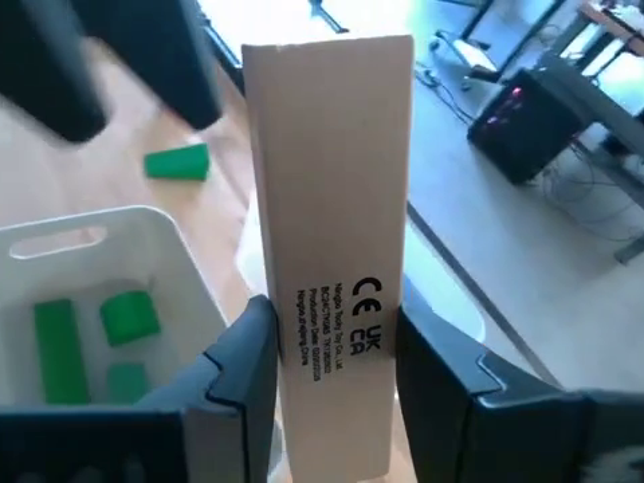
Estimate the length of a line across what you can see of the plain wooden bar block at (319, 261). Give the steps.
Physical size: about 2.9 cm
Edge pixels: (266, 265), (402, 256)
Size in pixels = sqrt((402 - 266)^2 + (265 - 256)^2) = 136 px
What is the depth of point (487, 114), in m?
2.729
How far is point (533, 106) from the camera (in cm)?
250.3
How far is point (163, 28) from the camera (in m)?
0.110
